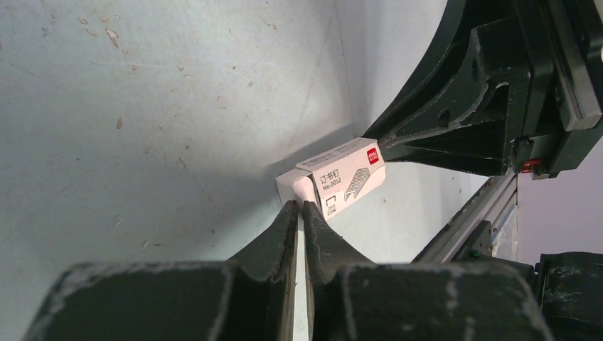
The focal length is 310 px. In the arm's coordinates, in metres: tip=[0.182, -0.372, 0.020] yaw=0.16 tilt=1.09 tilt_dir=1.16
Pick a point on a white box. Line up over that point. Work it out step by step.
White box: at (329, 180)
Where the gripper would land: (281, 205)
Gap right in the picture ≈ 0.016 m
Gap up in the picture ≈ 0.013 m
Picture right, in the arm's axes = (cos(yaw), sin(yaw)) = (cos(0.16), sin(0.16)) = (0.987, 0.159)
Picture up, in the arm's axes = (-sin(yaw), cos(yaw)) = (-0.159, 0.987)
Move = gap right × picture right + gap up × picture up = 0.016 × (0.987, 0.159) + 0.013 × (-0.159, 0.987) = (0.014, 0.015) m
New position = tip + move = (0.182, -0.372) + (0.014, 0.015) = (0.196, -0.357) m
Length of the move = √(0.014² + 0.015²) = 0.021 m
Lined up to begin with (within 0.02 m)? 0.021 ≥ 0.02, so no
